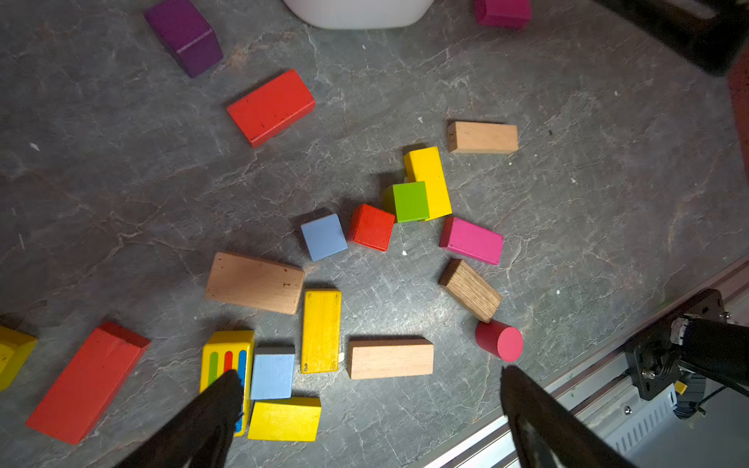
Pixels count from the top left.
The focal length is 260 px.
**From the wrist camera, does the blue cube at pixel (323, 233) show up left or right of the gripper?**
I'd say left.

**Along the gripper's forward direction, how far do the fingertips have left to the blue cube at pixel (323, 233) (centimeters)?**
Looks like 12.5 centimeters.

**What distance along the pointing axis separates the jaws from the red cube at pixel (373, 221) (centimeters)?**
Something like 12.6 centimeters.

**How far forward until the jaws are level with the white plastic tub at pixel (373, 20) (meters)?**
Approx. 0.211 meters.

